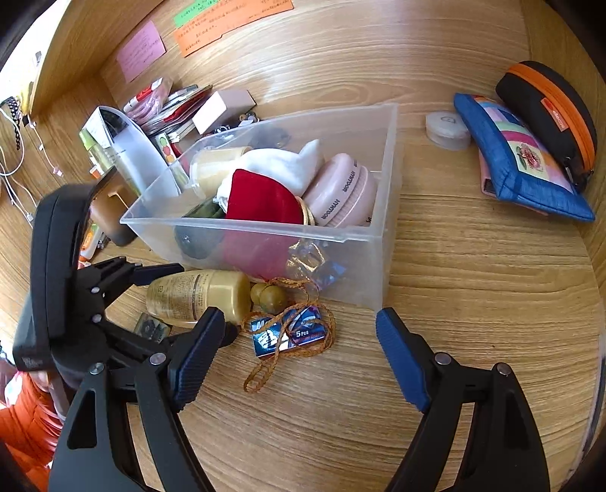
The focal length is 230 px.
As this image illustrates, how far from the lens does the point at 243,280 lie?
0.162 metres

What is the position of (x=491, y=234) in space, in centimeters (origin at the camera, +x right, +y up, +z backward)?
(15.8, 1.5, -14.5)

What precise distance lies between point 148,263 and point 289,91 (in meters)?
0.316

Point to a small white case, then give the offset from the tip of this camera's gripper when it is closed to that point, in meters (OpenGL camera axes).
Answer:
(447, 129), offset (0.179, 0.186, -0.084)

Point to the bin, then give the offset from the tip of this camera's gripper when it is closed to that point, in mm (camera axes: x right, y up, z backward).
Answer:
(379, 235), offset (28, 43, 47)

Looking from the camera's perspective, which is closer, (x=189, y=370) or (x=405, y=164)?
(x=189, y=370)

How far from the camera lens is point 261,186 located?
0.478ft

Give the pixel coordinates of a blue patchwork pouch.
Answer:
(523, 159)

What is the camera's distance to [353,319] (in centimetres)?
14.4

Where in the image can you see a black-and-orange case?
[549,110]

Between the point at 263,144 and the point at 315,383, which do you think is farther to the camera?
the point at 263,144

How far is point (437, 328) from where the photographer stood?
12.2 centimetres

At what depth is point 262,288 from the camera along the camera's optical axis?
158 millimetres

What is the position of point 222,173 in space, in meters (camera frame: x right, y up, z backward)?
(-0.084, 0.086, -0.235)

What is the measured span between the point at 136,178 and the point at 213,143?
227mm

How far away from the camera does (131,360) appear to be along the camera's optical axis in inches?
3.76

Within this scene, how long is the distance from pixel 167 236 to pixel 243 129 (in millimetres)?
154

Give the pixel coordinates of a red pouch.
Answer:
[261,201]

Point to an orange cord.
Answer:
(265, 363)

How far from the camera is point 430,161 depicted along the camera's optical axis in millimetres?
222

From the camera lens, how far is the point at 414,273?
0.151 m

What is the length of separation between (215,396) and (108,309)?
0.739ft

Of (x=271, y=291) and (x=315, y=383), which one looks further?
(x=271, y=291)
